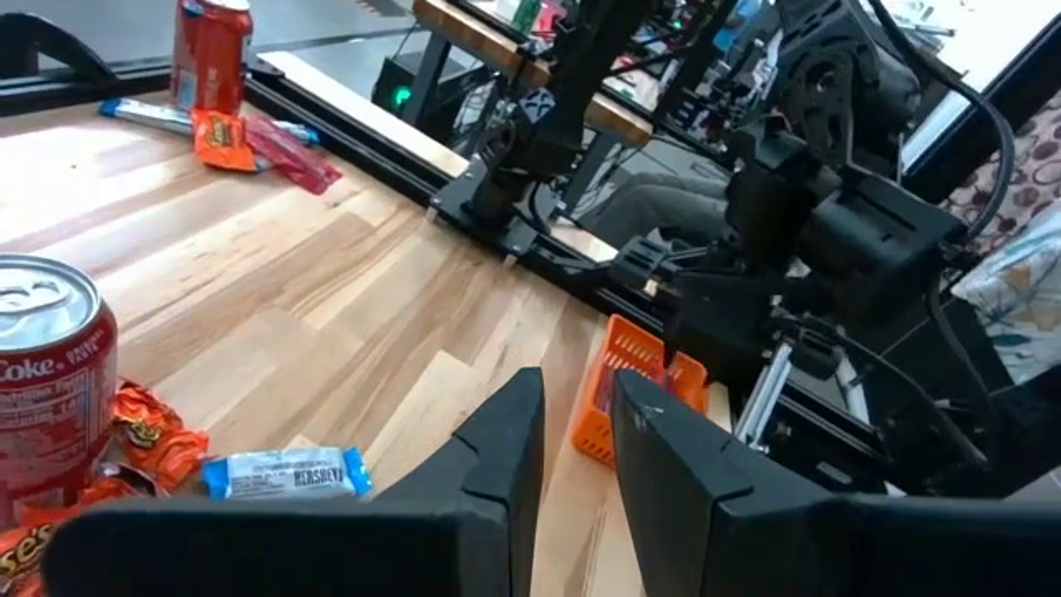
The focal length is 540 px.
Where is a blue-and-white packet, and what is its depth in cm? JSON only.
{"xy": [290, 476], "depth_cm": 31.8}
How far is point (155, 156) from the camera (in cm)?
49.5
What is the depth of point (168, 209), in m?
0.45
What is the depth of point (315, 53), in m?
3.07
